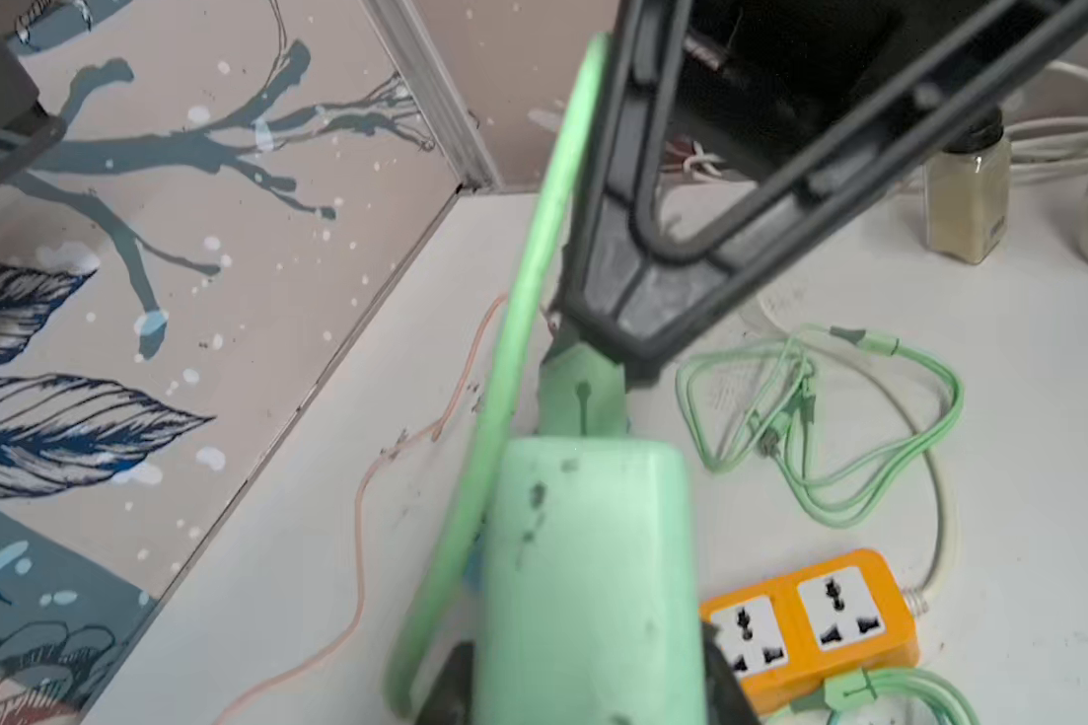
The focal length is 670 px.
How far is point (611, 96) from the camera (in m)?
0.083
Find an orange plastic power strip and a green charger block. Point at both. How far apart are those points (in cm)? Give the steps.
Orange plastic power strip: at (827, 620), depth ≈ 34.0 cm
Green charger block: at (590, 649), depth ≈ 7.2 cm
Gap in the image plane ≈ 17.3 cm
Depth gap = 34.0 − 7.2 = 26.8 cm
Distance = √(gap in the image plane² + depth gap²) = √(17.3² + 26.8²) = 31.9 cm
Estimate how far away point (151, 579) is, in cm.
59.1
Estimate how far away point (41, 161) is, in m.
0.527
